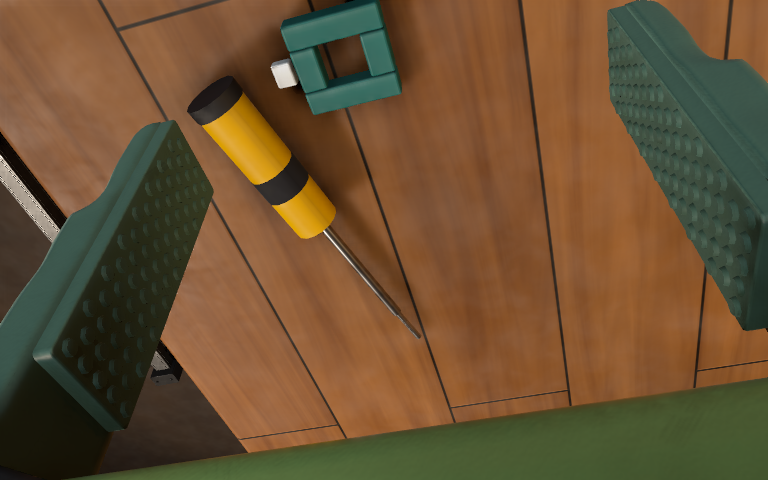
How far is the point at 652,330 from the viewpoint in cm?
54.9

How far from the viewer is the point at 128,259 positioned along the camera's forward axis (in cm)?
11.5

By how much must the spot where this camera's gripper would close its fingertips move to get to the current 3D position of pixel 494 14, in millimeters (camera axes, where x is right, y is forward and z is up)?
(65, 223, 104)

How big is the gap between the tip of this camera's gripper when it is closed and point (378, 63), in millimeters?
242

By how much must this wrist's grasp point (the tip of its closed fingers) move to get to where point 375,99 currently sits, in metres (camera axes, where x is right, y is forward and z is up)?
(-0.007, 0.245, 0.058)

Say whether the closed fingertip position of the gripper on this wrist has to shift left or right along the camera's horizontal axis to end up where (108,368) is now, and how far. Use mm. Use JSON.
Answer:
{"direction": "left", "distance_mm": 48}

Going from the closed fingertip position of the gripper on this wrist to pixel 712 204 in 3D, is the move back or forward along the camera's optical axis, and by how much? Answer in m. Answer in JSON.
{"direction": "back", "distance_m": 0.055}

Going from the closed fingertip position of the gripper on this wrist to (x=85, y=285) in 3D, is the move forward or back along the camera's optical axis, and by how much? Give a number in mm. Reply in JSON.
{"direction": "back", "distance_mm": 41}

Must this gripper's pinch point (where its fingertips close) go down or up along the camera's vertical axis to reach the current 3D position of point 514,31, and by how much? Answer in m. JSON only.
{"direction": "up", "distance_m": 0.096}

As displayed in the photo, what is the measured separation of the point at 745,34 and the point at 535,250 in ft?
0.67

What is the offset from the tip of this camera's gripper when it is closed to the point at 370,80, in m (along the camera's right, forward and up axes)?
(-0.010, 0.237, 0.068)

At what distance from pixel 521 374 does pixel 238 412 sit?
292mm

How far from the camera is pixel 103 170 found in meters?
0.44

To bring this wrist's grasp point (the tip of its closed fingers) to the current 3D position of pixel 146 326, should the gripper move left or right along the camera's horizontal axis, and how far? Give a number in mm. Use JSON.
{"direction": "left", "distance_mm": 46}

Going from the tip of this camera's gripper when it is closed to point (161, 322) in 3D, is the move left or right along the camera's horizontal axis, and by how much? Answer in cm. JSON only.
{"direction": "left", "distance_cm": 4.5}

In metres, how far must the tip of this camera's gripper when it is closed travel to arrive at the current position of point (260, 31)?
0.26

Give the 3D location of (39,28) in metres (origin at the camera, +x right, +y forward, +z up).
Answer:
(-0.210, 0.374, 0.129)

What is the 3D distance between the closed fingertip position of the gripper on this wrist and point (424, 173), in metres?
0.30

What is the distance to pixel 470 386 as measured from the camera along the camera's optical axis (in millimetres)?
605

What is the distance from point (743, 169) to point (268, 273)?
1.478 feet
